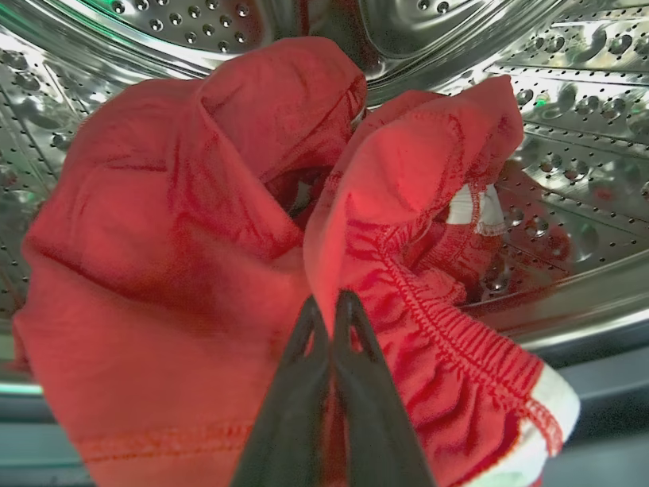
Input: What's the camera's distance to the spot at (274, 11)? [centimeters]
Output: Roughly 25.3 centimeters
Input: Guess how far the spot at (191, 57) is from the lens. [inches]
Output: Roughly 10.4 inches
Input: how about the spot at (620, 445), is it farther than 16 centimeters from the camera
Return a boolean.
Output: False
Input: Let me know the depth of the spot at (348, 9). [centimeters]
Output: Roughly 25.2 centimeters
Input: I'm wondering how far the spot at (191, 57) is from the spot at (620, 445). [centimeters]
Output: Roughly 29.9 centimeters
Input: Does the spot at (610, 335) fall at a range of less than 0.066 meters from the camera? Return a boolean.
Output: False
